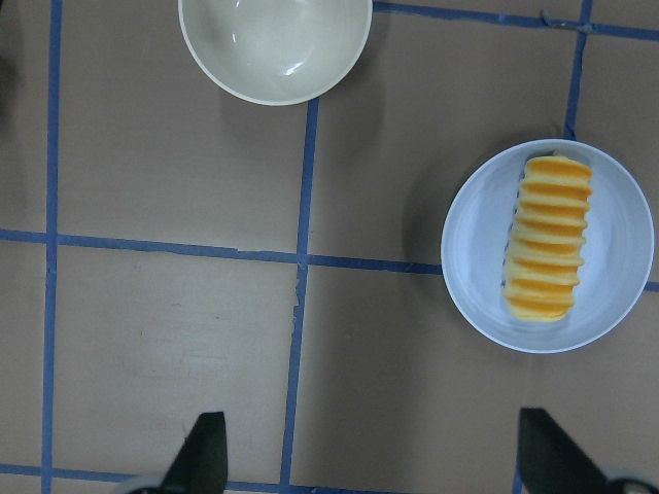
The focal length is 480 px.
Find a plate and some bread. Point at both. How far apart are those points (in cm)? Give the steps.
Plate: at (474, 257), depth ≈ 46.8 cm
Bread: at (546, 251), depth ≈ 42.5 cm
Difference across the image ≈ 5.2 cm
Depth difference = 46.8 - 42.5 = 4.3 cm
Total distance = √(difference across the image² + depth difference²) = √(5.2² + 4.3²) = 6.7 cm
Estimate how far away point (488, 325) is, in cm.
46.0
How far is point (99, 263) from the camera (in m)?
0.463
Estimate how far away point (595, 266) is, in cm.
47.1
